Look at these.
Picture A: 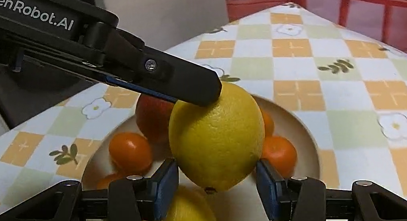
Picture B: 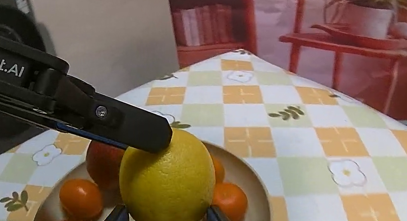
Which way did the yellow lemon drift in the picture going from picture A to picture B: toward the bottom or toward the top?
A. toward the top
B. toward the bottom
B. toward the bottom
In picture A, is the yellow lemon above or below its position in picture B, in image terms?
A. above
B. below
A. above
